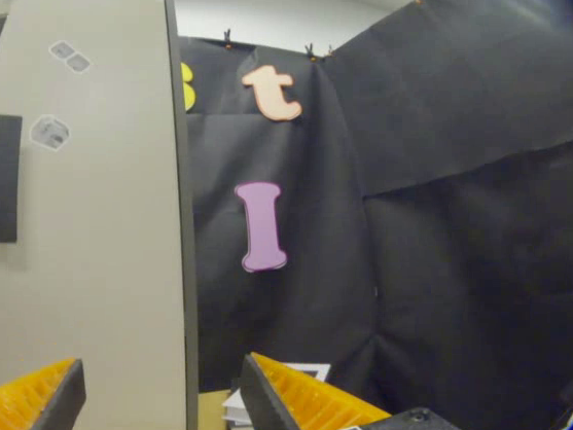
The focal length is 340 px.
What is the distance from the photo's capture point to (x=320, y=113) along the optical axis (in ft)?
3.807

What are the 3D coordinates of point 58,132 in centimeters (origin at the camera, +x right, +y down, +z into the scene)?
(-25.9, -11.9, 30.8)

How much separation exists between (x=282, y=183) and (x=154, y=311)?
0.730 m

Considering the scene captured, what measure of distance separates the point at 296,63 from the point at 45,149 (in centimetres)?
111.9

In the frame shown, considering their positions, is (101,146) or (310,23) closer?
(101,146)

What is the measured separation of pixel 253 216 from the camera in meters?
0.970

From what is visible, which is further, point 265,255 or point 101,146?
point 265,255

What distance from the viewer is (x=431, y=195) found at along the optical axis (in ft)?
3.177

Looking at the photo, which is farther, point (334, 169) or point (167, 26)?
point (334, 169)

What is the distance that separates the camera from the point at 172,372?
355mm

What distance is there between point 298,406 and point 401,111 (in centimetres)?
109.6

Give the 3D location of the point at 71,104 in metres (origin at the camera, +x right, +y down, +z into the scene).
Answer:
(-0.252, -0.165, 0.323)

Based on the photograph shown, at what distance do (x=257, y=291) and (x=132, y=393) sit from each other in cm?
64.4

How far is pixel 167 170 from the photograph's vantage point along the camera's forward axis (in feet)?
1.282

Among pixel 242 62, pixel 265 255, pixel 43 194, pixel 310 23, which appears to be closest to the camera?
pixel 43 194

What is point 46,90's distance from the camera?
305 millimetres

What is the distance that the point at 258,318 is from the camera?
951mm

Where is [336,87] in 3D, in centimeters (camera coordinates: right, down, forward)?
(23.5, -54.1, 119.4)

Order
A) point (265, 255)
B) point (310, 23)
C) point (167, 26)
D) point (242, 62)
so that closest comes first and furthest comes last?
point (167, 26) → point (265, 255) → point (242, 62) → point (310, 23)

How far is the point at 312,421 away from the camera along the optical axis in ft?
0.312

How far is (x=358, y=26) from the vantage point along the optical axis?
164.1cm

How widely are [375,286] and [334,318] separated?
0.631 feet

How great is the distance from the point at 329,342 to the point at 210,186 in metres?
0.688
